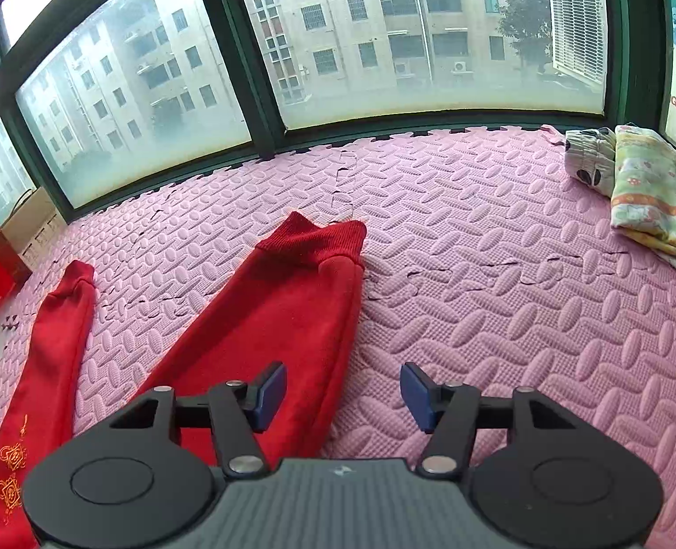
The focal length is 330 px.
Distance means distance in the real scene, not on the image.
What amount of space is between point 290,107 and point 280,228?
30.6 centimetres

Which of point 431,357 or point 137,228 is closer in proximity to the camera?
point 431,357

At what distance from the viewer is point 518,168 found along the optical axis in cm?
31.1

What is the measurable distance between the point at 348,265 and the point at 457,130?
32.4 centimetres

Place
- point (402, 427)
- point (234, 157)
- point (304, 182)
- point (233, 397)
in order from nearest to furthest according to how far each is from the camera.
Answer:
1. point (233, 397)
2. point (402, 427)
3. point (304, 182)
4. point (234, 157)

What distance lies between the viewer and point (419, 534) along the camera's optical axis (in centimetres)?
3.6

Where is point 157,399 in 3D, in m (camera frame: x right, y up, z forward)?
(-0.049, -0.034, 0.075)

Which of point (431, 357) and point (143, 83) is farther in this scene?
point (143, 83)

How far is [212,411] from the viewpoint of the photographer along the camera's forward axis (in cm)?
7.7

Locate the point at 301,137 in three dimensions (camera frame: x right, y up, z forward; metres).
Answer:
(-0.056, 0.215, 0.482)

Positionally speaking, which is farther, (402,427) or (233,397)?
(402,427)

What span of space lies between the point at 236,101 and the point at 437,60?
31.8 centimetres

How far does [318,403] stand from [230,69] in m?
0.453

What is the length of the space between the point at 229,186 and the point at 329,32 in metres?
0.267

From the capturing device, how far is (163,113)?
47.8cm

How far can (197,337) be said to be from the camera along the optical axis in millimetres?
212

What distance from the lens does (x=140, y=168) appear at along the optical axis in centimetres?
56.1

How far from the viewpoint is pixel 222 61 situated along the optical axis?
1.356ft

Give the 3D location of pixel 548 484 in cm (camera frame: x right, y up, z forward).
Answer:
(3.7, -3.7, 4.0)

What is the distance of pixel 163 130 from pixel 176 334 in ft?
1.469

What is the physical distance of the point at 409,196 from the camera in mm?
311

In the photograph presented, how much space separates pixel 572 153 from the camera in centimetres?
25.5

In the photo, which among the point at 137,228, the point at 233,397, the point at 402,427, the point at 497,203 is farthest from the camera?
the point at 137,228
